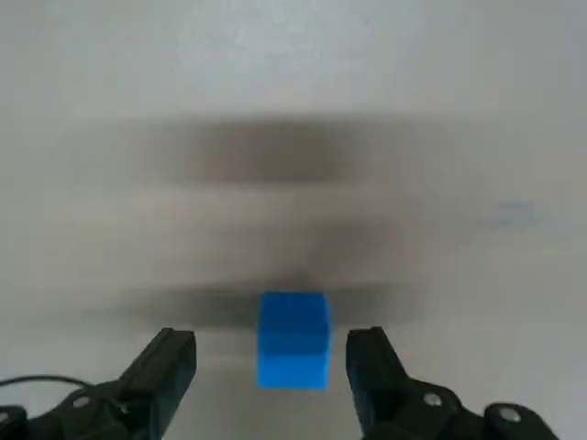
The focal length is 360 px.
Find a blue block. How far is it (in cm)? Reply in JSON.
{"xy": [294, 324], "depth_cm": 17.0}
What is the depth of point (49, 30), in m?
0.149
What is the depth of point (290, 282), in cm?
19.6
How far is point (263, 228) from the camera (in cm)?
18.4
